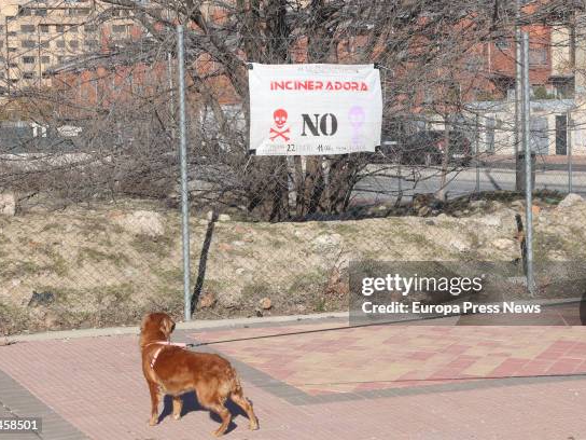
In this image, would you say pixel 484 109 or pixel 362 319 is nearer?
pixel 362 319

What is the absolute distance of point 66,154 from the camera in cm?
1273

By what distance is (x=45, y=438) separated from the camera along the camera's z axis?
6886 millimetres

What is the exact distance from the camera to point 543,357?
357 inches

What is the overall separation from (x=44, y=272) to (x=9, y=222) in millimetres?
967

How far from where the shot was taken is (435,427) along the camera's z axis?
23.1ft

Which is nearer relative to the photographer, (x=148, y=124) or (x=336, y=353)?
(x=336, y=353)

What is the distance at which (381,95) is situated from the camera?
39.5ft

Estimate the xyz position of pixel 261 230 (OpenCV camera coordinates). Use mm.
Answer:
(-351, 113, 12335)

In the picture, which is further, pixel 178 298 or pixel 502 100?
pixel 502 100

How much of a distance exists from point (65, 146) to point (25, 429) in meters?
6.25

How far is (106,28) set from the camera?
14.0m

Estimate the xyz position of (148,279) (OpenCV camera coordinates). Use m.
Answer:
(-1.45, 0.60, 11.18)

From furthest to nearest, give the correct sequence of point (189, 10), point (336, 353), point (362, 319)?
1. point (189, 10)
2. point (362, 319)
3. point (336, 353)

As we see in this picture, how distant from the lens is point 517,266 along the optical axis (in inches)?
495

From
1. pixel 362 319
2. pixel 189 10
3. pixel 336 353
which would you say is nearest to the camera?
pixel 336 353

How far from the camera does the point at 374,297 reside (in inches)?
461

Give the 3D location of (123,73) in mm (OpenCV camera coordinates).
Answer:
(-2038, -1753, 13424)

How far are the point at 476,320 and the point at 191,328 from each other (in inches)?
108

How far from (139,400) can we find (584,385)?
319cm

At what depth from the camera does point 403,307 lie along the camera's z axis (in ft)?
37.9

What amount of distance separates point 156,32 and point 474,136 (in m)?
4.08

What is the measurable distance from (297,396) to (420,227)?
17.4 ft
